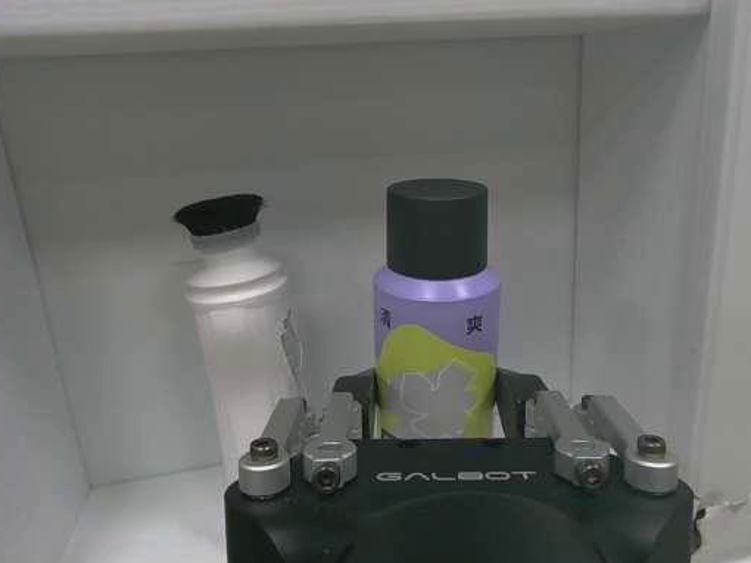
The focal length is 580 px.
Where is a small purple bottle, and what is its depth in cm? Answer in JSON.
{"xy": [436, 288], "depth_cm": 18.4}
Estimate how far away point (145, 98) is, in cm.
25.0
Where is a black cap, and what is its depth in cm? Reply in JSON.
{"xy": [223, 214], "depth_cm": 21.6}
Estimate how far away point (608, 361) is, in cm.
29.4
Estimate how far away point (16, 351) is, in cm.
23.1
